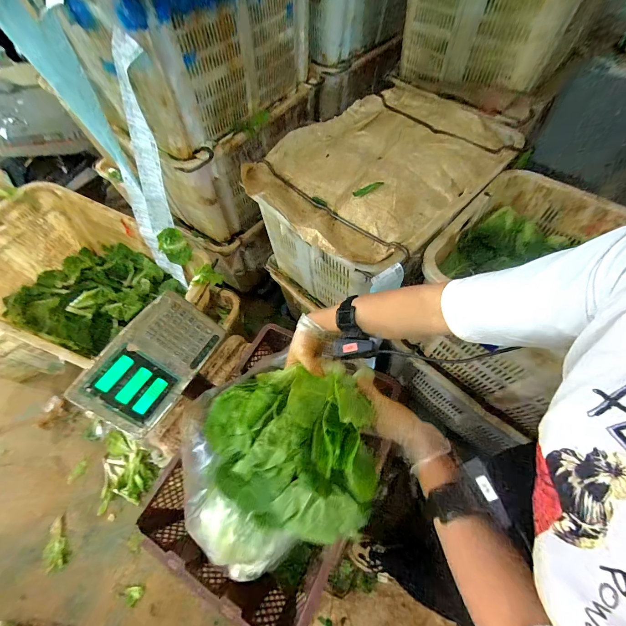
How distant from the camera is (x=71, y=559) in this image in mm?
1030

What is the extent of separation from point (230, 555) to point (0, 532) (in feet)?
4.28

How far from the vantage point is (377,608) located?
0.94m

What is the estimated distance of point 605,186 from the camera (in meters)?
1.44

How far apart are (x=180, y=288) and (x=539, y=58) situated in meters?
1.44

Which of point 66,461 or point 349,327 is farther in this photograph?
point 66,461

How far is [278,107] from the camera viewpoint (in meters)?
0.95

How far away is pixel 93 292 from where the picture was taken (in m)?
1.03

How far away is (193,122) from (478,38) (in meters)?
0.86

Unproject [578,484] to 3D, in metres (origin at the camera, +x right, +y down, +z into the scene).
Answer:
(0.206, 0.133, 0.224)

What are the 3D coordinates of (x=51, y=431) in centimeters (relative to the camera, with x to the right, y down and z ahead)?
(-114.8, 52.0, 127.0)

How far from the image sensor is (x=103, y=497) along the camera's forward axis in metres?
1.12

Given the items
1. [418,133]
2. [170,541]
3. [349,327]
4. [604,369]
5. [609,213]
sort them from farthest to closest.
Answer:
[418,133]
[609,213]
[170,541]
[349,327]
[604,369]

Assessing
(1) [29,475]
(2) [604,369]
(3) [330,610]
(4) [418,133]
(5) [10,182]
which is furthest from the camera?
(5) [10,182]

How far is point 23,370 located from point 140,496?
31.57 inches

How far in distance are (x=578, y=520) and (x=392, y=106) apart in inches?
43.42

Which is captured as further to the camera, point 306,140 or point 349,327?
point 306,140

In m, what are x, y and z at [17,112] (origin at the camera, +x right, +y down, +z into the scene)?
(-1.470, -0.996, 1.438)

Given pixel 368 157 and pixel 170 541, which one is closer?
pixel 170 541

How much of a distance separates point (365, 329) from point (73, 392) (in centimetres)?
48.0

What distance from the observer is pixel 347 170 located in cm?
74.9

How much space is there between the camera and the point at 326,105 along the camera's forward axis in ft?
3.60

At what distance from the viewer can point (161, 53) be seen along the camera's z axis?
622mm
